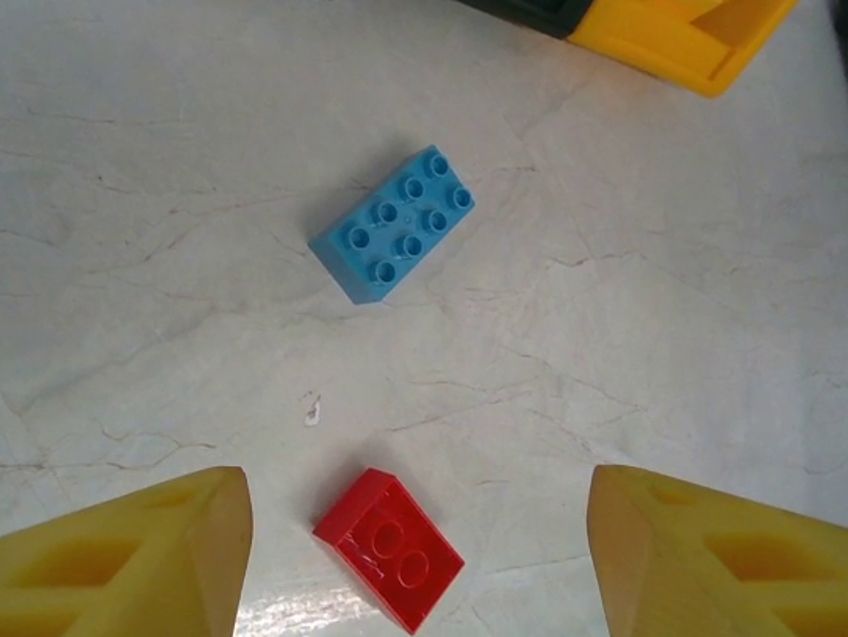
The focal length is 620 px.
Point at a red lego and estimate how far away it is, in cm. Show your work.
Location: (388, 548)
Opposite edges: (343, 493), (440, 597)
Span in pixels = sqrt((440 - 343)**2 + (597 - 493)**2) = 142 px
True span ~ 5.2 cm
Depth = focal length * true span / span in pixels = 620 * 5.2 / 142 = 22.7 cm
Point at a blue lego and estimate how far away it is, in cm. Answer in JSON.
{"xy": [393, 224], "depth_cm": 23.6}
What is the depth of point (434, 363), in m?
0.262
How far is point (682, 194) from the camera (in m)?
0.370
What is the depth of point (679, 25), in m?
0.309
